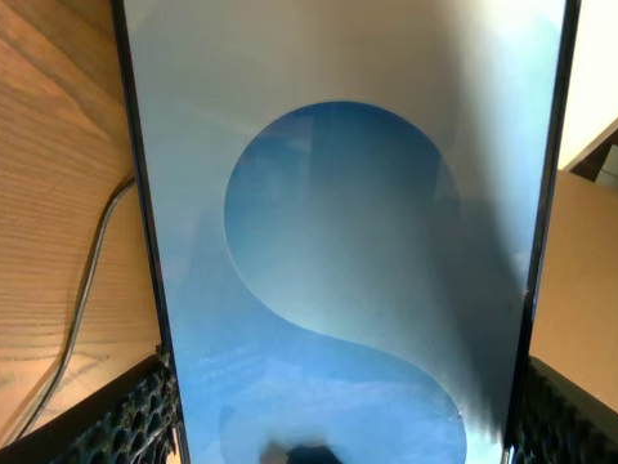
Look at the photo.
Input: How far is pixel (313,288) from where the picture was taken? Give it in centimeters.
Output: 8.4cm from the camera.
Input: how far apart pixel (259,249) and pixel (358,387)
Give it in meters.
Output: roughly 0.036m
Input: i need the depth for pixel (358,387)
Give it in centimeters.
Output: 8.9cm, roughly.
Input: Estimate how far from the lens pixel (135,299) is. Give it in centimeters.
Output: Roughly 39.4cm.
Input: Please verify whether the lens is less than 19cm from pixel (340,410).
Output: Yes.
